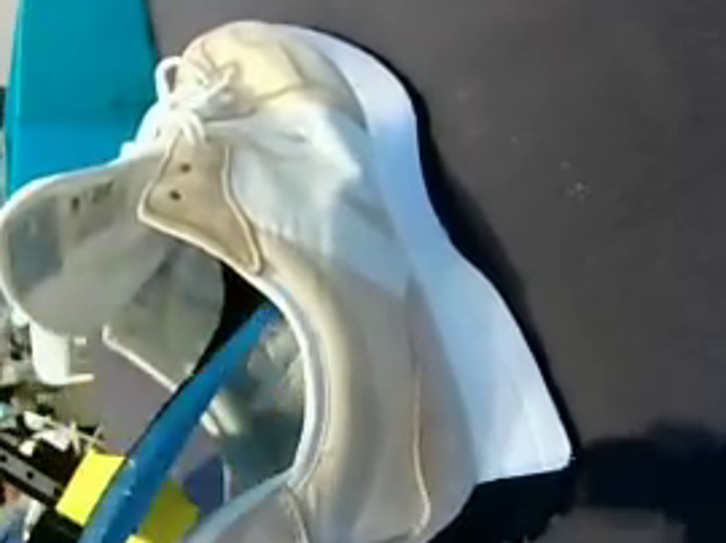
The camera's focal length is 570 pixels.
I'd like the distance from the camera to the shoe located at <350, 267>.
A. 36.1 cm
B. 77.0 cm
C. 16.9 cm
C
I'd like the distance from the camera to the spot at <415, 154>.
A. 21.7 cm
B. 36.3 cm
A
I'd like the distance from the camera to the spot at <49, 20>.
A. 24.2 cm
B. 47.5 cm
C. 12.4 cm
B
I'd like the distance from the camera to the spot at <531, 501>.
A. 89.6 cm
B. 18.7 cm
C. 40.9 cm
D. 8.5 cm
B
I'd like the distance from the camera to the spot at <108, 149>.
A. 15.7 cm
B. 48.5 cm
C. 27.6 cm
B
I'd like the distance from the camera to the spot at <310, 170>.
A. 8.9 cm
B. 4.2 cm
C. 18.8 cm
C
